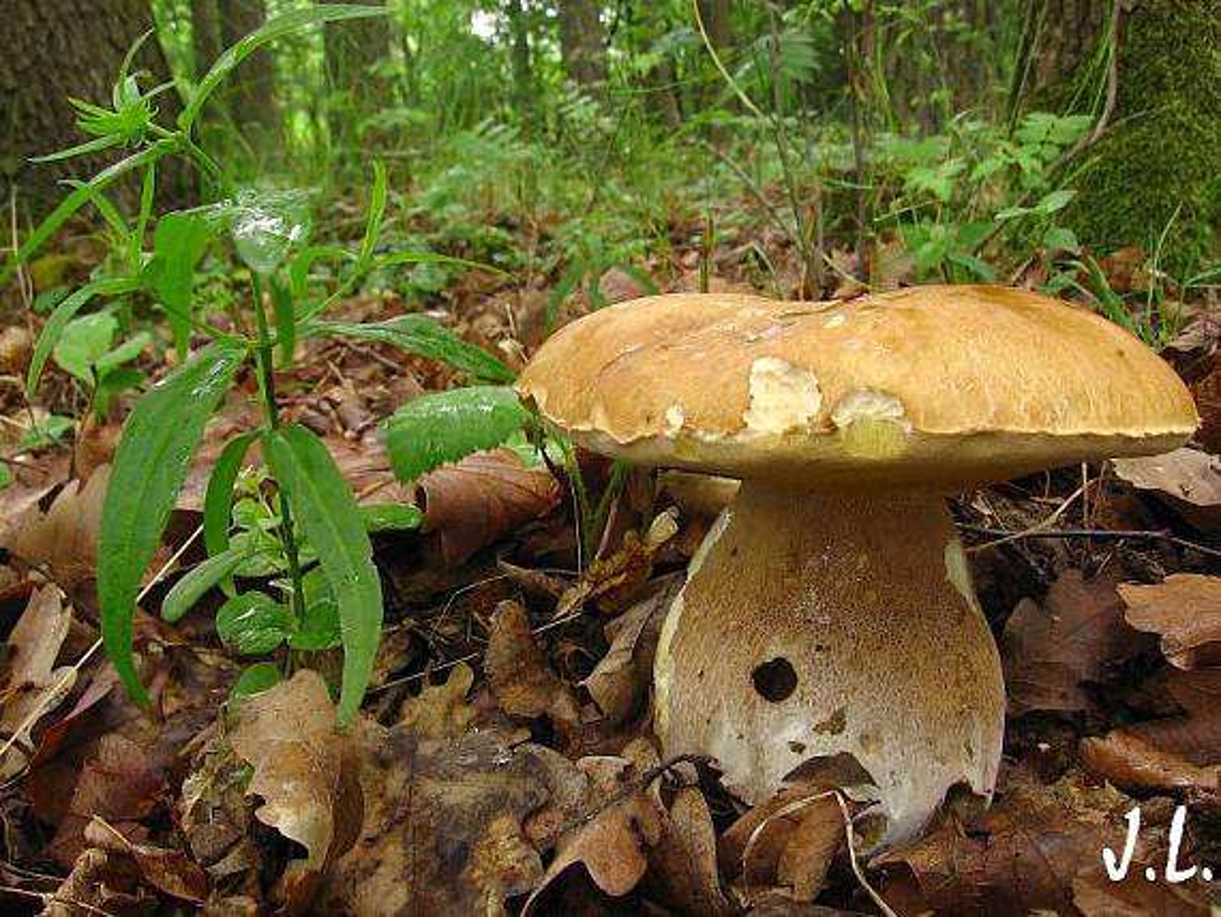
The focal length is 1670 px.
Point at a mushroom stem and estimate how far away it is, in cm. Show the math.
Location: (836, 654)
Edges: (695, 564), (999, 757)
Size in pixels = sqrt((999 - 695)**2 + (757 - 564)**2) = 360 px
True size ~ 8.5 cm
Distance = focal length * true size / size in pixels = 1670 * 8.5 / 360 = 39.4 cm
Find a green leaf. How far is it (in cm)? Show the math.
Location: (155, 487)
Edges: (108, 654), (202, 350)
Size in pixels = sqrt((202 - 108)**2 + (654 - 350)**2) = 318 px
True size ~ 6.4 cm
Distance = focal length * true size / size in pixels = 1670 * 6.4 / 318 = 33.6 cm
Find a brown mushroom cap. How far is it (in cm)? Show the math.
Location: (857, 384)
Edges: (517, 384), (1185, 391)
Size in pixels = sqrt((1185 - 517)**2 + (391 - 384)**2) = 668 px
True size ~ 13.4 cm
Distance = focal length * true size / size in pixels = 1670 * 13.4 / 668 = 33.5 cm
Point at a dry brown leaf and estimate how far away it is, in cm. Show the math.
Location: (528, 675)
Edges: (493, 615), (575, 755)
Size in pixels = sqrt((575 - 493)**2 + (755 - 615)**2) = 162 px
True size ~ 4.2 cm
Distance = focal length * true size / size in pixels = 1670 * 4.2 / 162 = 43.3 cm
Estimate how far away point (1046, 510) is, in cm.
49.3
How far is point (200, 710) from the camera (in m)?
0.433
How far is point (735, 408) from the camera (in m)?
0.329
